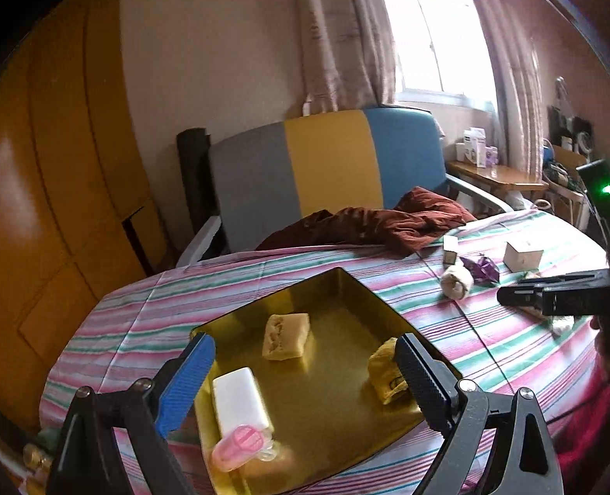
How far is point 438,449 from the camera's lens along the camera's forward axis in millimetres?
155

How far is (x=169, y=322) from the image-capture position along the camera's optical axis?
0.44 m

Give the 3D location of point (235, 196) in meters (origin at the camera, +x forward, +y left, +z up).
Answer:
(1.048, 0.317, 0.239)

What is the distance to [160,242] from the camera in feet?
4.05

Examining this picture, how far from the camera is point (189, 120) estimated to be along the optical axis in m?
1.09

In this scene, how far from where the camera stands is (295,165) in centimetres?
100.8

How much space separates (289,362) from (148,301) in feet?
1.49

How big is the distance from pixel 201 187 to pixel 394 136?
0.97 meters

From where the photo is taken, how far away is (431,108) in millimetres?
1163

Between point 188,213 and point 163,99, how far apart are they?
2.450ft

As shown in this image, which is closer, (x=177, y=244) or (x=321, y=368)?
(x=321, y=368)

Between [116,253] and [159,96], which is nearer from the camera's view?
[116,253]

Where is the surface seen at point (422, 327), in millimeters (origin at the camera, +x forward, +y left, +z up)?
(313, -176, -117)

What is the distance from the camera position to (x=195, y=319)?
435 millimetres

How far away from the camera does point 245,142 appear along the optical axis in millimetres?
998

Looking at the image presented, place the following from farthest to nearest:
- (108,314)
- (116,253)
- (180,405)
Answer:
(116,253), (108,314), (180,405)

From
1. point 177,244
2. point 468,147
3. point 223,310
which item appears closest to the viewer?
point 223,310

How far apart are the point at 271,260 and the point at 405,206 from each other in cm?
53.7

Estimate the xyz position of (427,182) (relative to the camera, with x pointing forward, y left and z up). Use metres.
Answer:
(1.021, -0.587, 0.323)

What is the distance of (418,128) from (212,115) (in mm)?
1063

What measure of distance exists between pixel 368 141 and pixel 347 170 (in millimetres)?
176

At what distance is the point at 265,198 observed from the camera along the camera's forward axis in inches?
41.21
